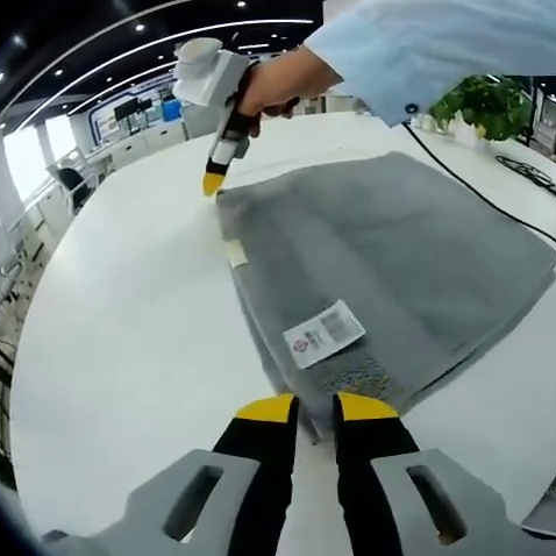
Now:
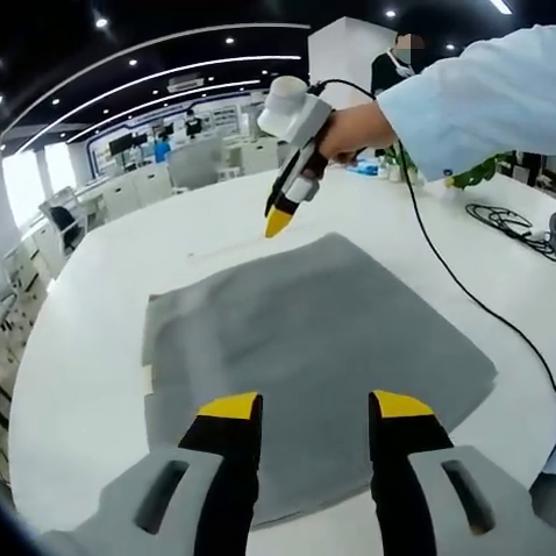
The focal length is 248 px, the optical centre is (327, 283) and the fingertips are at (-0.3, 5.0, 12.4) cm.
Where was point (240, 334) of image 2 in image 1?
[337, 213]
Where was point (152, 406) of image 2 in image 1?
[250, 276]
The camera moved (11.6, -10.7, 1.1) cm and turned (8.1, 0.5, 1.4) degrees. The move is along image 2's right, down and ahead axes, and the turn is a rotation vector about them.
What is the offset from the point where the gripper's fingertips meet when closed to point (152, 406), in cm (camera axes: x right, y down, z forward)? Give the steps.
Same point in image 1: (250, 276)
Lens distortion: too large to triangulate
Depth: about 19.2 cm
Right of the camera: about -18.7 cm
Down from the camera: about 13.2 cm
Offset = (right, down, depth) - fingertips = (-18.7, 13.2, 19.2) - (-0.3, 5.0, 12.4) = (-18.4, 8.2, 6.8) cm
Would the fingertips close on that exact spot? no
